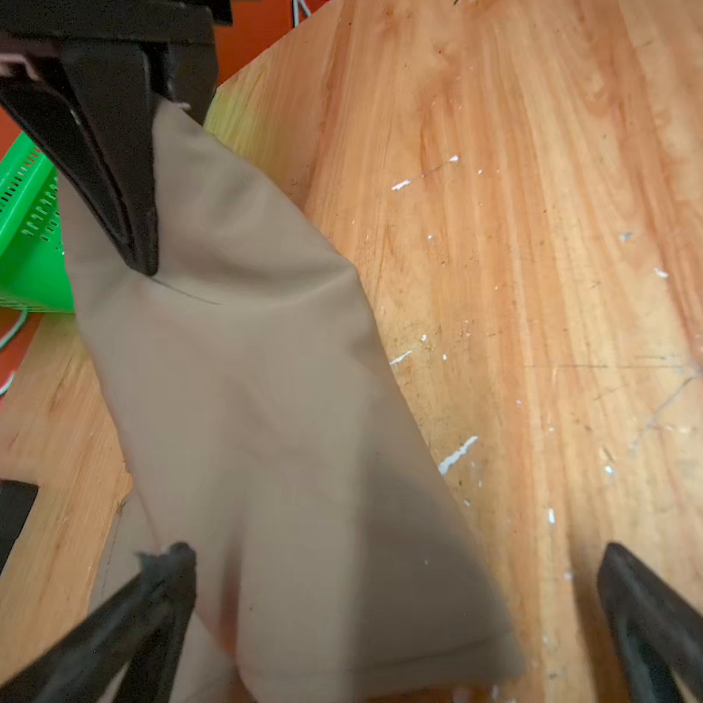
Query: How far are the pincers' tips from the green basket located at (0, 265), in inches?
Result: 15.8
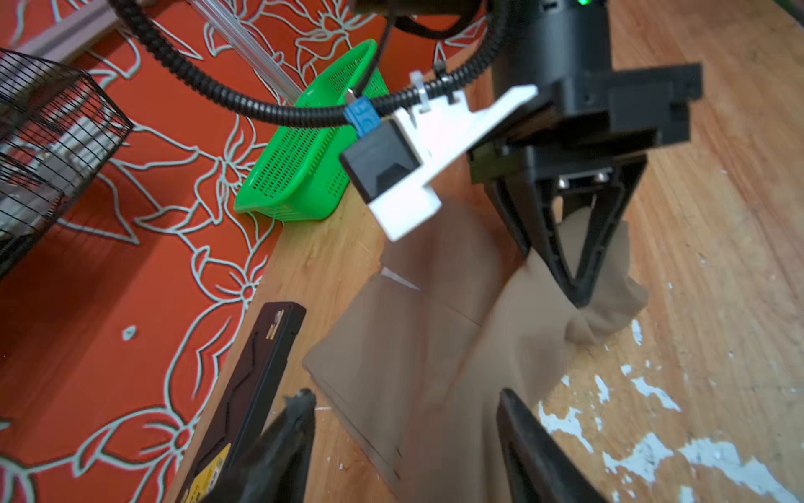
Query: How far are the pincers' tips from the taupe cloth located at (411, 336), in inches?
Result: 7.2
